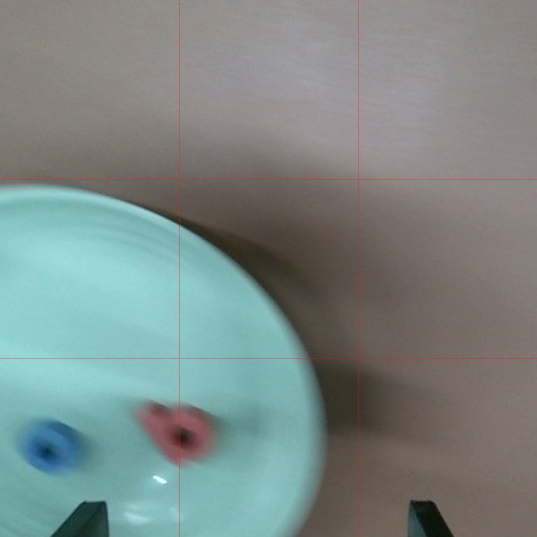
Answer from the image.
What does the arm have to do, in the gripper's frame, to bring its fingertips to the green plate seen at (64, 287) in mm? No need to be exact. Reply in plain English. The fingertips need to go 83 millimetres left, 71 millimetres up and 50 millimetres forward.
